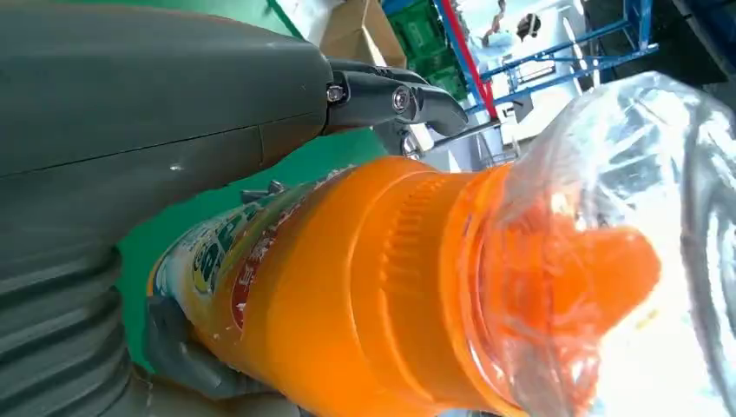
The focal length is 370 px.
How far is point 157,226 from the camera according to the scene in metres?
0.379

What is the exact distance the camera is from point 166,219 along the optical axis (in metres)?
0.390

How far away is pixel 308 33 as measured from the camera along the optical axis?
803 millimetres
